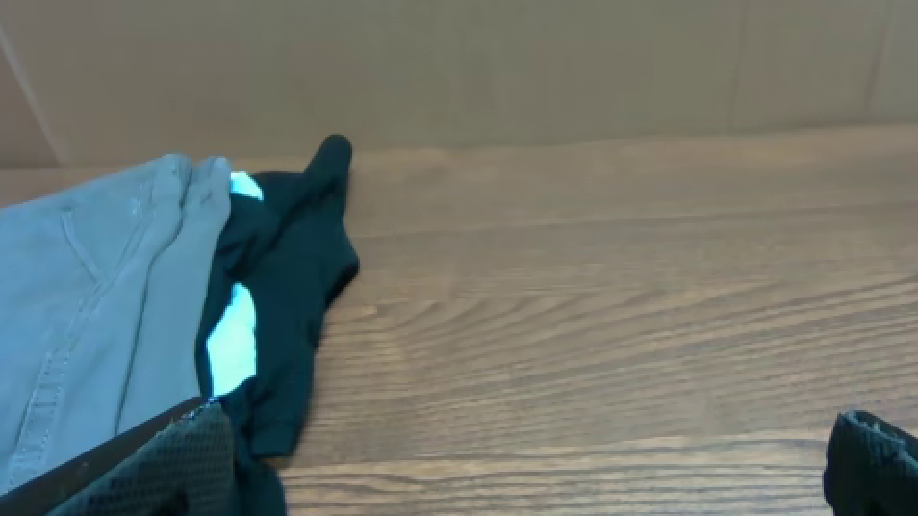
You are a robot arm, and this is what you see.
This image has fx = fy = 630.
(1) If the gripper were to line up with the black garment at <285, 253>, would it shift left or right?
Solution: Left
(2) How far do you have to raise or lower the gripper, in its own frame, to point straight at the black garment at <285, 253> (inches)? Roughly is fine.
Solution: Down 5 inches
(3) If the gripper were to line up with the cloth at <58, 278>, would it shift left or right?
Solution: Left
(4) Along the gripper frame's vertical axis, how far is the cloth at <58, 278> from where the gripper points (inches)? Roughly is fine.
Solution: Down 5 inches
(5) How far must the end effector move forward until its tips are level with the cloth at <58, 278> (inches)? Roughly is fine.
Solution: About 9 inches
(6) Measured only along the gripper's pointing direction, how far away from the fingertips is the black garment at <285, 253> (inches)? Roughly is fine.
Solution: About 11 inches
